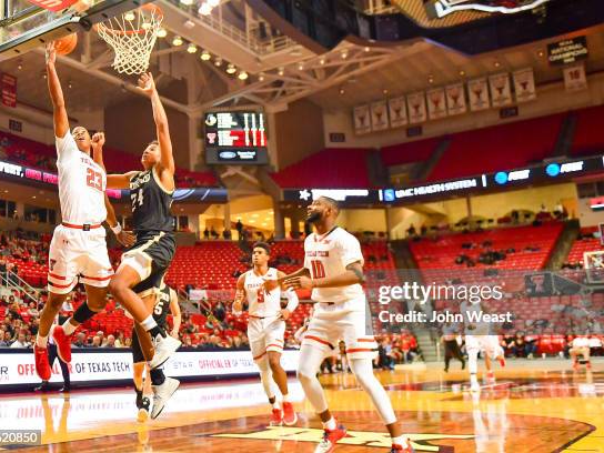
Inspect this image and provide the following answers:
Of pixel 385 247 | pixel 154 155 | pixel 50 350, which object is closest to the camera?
pixel 154 155

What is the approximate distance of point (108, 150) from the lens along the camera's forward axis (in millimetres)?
34788

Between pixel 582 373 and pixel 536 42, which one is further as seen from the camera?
pixel 536 42

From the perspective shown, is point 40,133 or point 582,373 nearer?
point 582,373

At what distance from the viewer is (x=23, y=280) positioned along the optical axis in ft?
73.5

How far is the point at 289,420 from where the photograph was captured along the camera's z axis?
759cm

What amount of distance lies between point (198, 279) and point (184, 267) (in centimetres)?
156

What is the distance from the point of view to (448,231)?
3828 cm

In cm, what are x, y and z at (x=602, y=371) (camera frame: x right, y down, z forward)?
(761, 367, 1588)

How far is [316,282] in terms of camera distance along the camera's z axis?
16.7ft

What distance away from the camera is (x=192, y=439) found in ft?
21.3

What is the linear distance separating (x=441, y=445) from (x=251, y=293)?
3.67 m

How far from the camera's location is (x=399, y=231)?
4235 centimetres

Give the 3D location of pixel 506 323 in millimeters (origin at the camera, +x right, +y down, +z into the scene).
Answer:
(6367, 3020, 19478)

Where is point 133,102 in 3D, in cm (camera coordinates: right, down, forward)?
(-948, -698, 3541)

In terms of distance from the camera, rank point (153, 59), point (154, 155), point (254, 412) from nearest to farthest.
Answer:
point (154, 155) → point (254, 412) → point (153, 59)

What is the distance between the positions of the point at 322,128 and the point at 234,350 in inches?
965

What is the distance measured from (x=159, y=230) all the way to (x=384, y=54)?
2688cm

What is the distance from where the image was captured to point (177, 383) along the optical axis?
5.52 meters

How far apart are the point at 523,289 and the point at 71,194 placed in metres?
16.0

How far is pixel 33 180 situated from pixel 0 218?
4.28 meters

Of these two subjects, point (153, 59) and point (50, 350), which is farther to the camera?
point (153, 59)

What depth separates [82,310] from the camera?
635 centimetres
